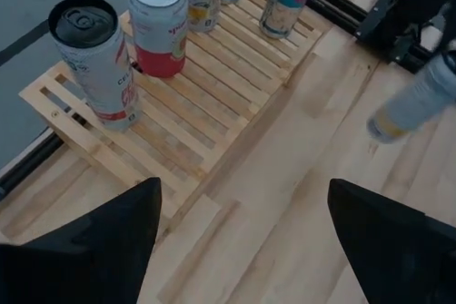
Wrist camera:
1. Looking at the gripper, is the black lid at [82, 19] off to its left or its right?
left
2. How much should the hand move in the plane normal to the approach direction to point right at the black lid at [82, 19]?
126 mm left, 70 mm up
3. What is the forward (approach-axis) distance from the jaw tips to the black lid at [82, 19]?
about 163 mm
